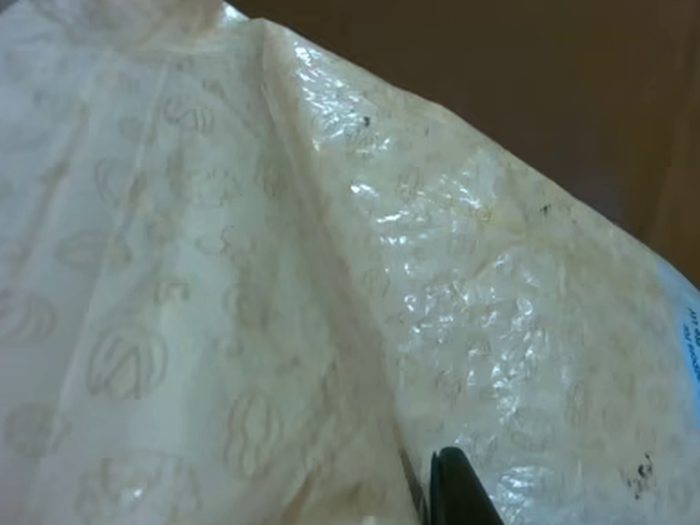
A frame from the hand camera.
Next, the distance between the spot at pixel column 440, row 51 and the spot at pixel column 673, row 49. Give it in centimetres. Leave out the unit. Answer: 7.3
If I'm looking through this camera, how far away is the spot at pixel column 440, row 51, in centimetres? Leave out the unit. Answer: 19.4
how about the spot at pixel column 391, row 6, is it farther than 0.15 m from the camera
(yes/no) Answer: Yes.
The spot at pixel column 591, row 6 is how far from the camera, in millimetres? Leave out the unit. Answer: 162
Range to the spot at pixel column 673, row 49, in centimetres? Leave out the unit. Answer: 15.7
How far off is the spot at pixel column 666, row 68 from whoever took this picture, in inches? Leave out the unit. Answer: 6.3
